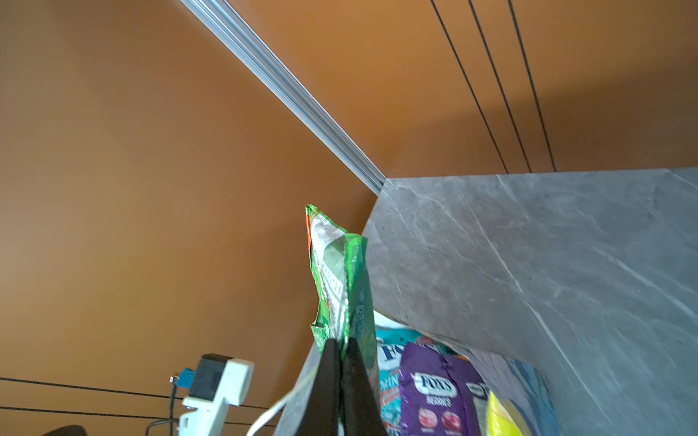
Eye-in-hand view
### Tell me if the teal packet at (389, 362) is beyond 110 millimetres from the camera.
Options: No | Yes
Yes

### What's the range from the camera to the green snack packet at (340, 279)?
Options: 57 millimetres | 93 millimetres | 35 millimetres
93 millimetres

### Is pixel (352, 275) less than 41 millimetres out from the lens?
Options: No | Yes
No

